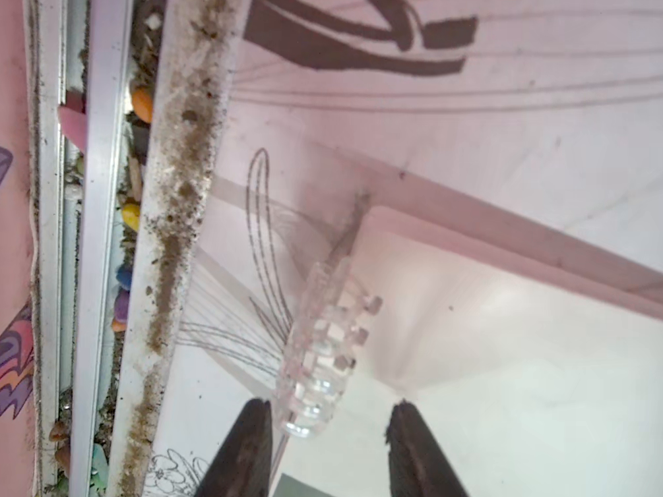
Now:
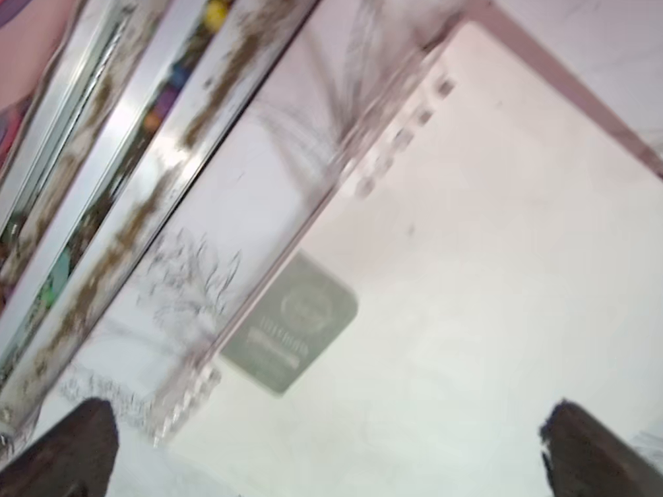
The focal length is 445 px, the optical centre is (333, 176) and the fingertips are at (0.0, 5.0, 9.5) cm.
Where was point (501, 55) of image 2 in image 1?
[428, 248]
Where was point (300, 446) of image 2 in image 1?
out of view
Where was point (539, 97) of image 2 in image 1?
[507, 284]
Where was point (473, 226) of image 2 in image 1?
[476, 434]
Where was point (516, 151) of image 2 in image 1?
[499, 349]
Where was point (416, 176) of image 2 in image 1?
[378, 397]
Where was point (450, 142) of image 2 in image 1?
[404, 357]
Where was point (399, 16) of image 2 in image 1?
[294, 215]
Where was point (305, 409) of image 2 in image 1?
out of view
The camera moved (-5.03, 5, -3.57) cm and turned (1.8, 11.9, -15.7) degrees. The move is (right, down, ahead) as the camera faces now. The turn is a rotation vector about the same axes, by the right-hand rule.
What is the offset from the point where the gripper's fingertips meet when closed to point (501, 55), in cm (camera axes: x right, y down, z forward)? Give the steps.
Match in image 1: (428, 248)
Lens distortion: small
Corrected for the turn = (428, 248) rotated by (-1.8, -11.9, 15.7) degrees = (311, 271)
Disparity in y = 271 - 55 = 216 px
Pixels from centre = 271 - 176 = 95 px
Depth = (focal length × move down - pixels from centre × move ahead) / disparity = (445 × 5 - 95 × (-3.57)) / 216 = (2225 - (-339.15)) / 216 = 2564.15 / 216 = 11.9 cm
Right of the camera ≈ 4.5 cm
Down from the camera ≈ -3.0 cm
Offset = (right, down, depth) - fingertips = (4.5, -3.0, 11.9) - (0.0, 5.0, 9.5) = (4.5, -8.0, 2.4) cm
Is that point where the fingertips would close? no
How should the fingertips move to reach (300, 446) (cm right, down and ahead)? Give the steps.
Match in image 1: out of view, so can't triangulate
Depth ≈ 19.3 cm
Right of the camera ≈ -1.4 cm
Down from the camera ≈ 11.0 cm
Offset = (right, down, depth) - fingertips = (-1.4, 11.0, 19.3) - (0.0, 5.0, 9.5) = (-1.4, 6.0, 9.8) cm
Is that point where the fingertips would close? no
